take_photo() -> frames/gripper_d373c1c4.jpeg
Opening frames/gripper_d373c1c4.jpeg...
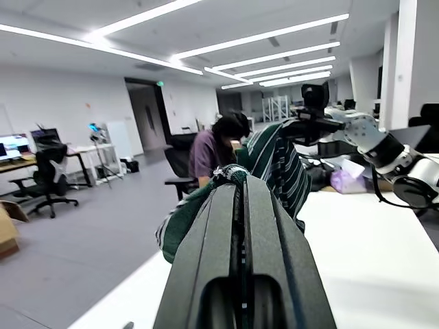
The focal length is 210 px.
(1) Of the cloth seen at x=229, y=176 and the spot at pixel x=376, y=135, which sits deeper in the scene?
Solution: Farther: the spot at pixel x=376, y=135
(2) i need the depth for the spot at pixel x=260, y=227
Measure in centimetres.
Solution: It's about 6.4 centimeters away.
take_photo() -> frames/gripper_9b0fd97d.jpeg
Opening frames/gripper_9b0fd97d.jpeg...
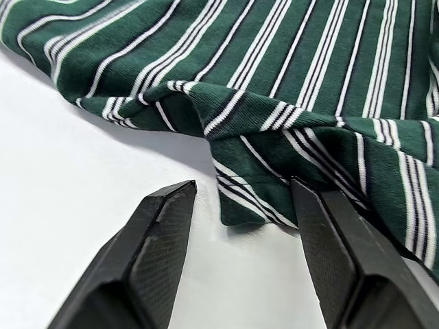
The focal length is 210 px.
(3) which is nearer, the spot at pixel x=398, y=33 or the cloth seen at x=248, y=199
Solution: The cloth seen at x=248, y=199 is closer.
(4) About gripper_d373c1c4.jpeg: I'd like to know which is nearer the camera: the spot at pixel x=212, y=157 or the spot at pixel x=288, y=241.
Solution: The spot at pixel x=288, y=241 is closest.
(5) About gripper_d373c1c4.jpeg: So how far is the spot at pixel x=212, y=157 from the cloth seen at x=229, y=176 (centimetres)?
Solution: Approximately 109.6 centimeters.
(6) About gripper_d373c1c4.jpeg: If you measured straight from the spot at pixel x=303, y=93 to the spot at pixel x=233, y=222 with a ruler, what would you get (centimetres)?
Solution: Best guess: 38.8 centimeters.
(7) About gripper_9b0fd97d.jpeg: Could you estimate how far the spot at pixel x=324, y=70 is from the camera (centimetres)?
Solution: Around 13.0 centimeters.
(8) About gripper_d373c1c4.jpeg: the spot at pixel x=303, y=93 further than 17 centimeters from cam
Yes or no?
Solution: yes
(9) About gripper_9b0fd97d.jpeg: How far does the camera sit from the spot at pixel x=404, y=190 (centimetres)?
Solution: 7.7 centimeters or so.
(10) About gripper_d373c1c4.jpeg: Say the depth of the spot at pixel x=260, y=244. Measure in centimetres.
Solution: Close to 6.0 centimeters.
